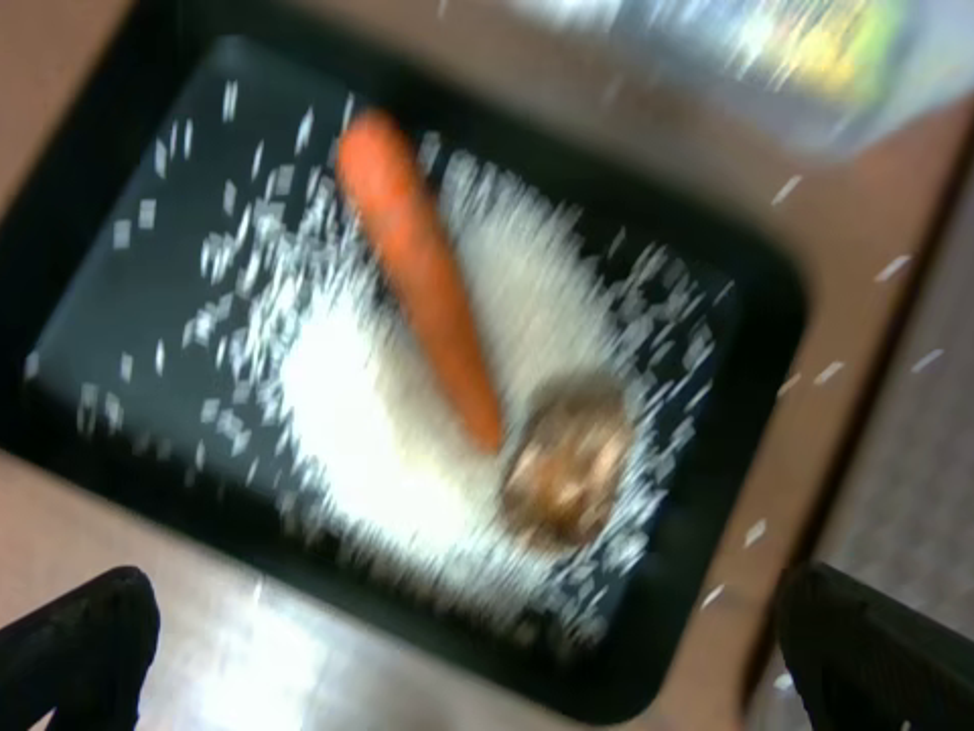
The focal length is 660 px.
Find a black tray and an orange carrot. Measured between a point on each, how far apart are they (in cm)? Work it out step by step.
Black tray: at (597, 689), depth: about 24.6 cm
Orange carrot: at (380, 183), depth: about 24.3 cm
Difference across the image: about 20.5 cm
Depth difference = 24.6 - 24.3 = 0.3 cm
Distance = sqrt(difference across the image^2 + depth difference^2) = sqrt(20.5^2 + 0.3^2) = 20.5 cm
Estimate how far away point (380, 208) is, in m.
0.24
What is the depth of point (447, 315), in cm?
24.6
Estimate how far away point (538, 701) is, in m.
0.24
